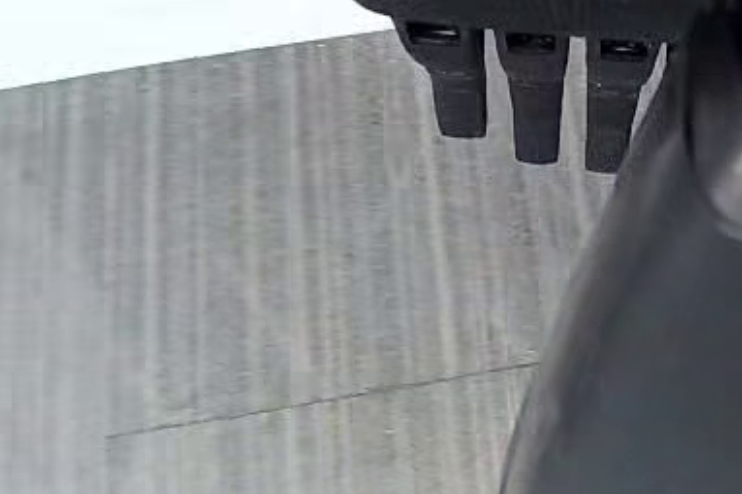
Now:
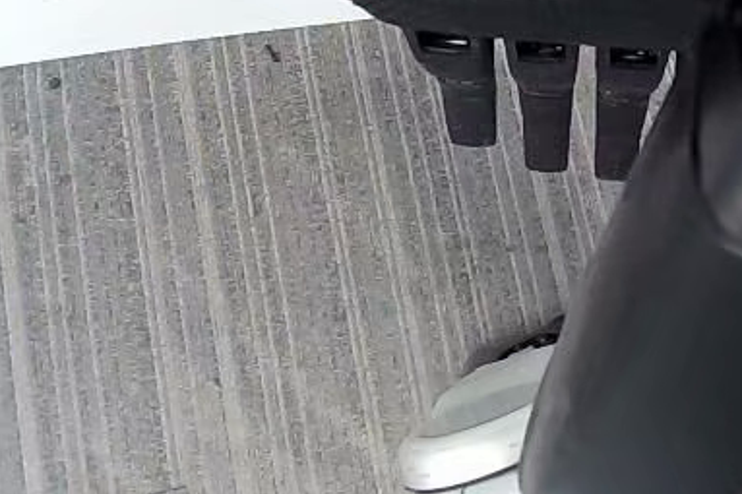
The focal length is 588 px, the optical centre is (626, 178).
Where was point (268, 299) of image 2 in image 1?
hidden
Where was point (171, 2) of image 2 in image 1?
out of view
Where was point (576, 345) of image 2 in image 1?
on the gripper
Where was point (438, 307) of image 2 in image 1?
out of view
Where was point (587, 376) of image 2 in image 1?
on the gripper
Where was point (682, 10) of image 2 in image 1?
on the gripper
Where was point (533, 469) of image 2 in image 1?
on the gripper
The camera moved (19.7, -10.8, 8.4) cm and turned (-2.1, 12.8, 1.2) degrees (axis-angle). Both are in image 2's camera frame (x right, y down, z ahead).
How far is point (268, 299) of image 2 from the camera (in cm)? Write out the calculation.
In image 1: hidden, so can't triangulate
Estimated depth ≈ 56.2 cm
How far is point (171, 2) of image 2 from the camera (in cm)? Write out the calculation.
In image 1: out of view, so can't triangulate
Estimated depth ≈ 54.5 cm
